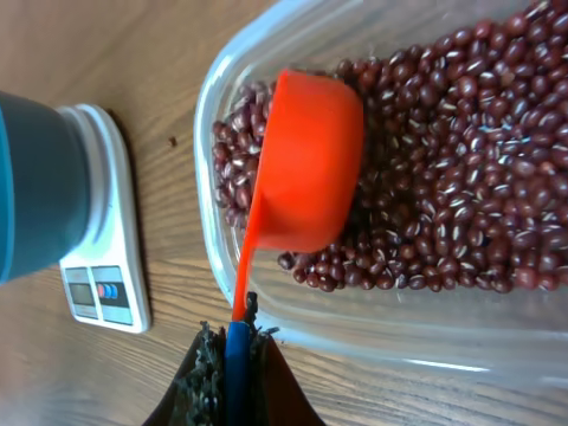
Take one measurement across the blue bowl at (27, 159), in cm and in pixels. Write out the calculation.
Actual size ≈ 13.5 cm
Opposite edges: (21, 97), (35, 270)
Size in the image = √((35 − 21)² + (270 − 97)²) = 174 px
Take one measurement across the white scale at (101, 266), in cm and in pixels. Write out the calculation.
Actual size ≈ 21.2 cm
Opposite edges: (80, 104), (109, 327)
Size in the image = √((109 − 80)² + (327 − 104)²) = 225 px
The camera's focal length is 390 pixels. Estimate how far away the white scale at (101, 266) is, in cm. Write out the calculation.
Depth = focal length × actual size ÷ size in the image = 390 × 21.2 ÷ 225 = 36.7 cm
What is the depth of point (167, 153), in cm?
31.0
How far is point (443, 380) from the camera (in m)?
0.168
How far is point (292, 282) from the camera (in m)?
0.224
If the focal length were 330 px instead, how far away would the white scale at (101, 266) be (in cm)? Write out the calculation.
Depth = focal length × actual size ÷ size in the image = 330 × 21.2 ÷ 225 = 31.1 cm
